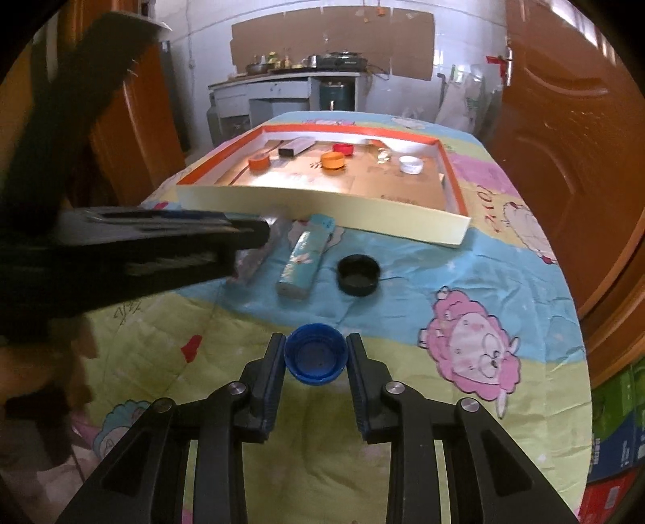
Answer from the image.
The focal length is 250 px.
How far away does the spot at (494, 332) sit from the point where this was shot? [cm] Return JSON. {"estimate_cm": 13.8}
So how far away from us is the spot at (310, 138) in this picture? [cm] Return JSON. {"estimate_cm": 35.6}
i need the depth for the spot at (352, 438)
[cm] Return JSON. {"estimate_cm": 10.6}
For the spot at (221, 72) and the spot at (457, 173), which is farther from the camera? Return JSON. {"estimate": "spot at (221, 72)"}
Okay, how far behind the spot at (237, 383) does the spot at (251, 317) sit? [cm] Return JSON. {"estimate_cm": 8.3}
